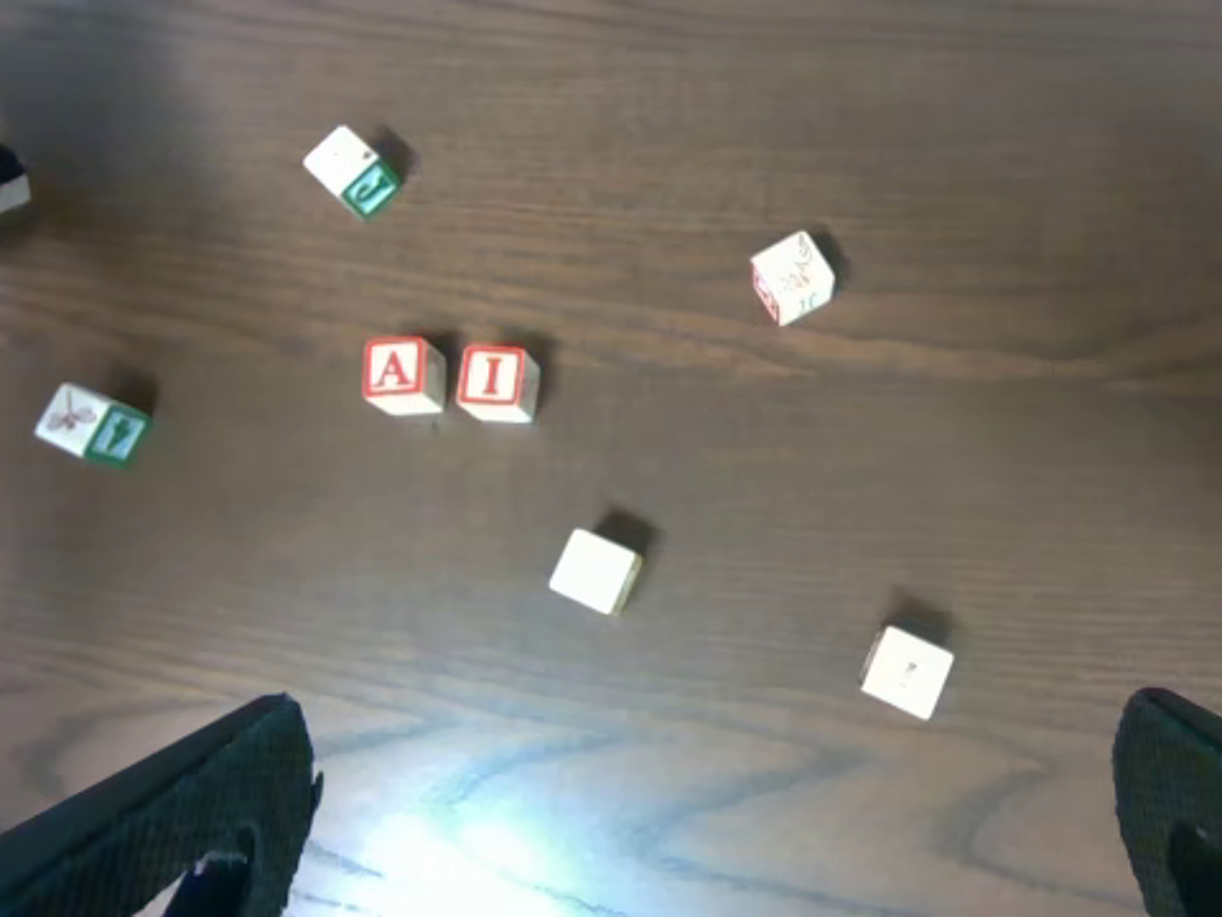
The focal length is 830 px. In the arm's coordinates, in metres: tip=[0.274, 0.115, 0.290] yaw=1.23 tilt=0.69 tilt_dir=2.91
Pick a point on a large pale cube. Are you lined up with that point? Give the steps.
Large pale cube: pixel (907, 663)
Spot straight below the gripper: (760, 692)
Offset right in the picture ≈ 0.064 m
Offset up in the picture ≈ 0.013 m
Picture right, in the arm's axes = (cos(yaw), sin(yaw)) = (cos(1.23), sin(1.23)) = (0.334, 0.942)
Picture up, in the arm's axes = (-sin(yaw), cos(yaw)) = (-0.942, 0.334)
Move = offset right × picture right + offset up × picture up = 0.064 × (0.334, 0.942) + 0.013 × (-0.942, 0.334) = (0.009, 0.065) m
New position = tip + move = (0.274, 0.115) + (0.009, 0.065) = (0.283, 0.180) m
Distance to move = √(0.009² + 0.065²) = 0.066 m
Lined up (within 0.02 m)? 0.066 ≥ 0.02, so no
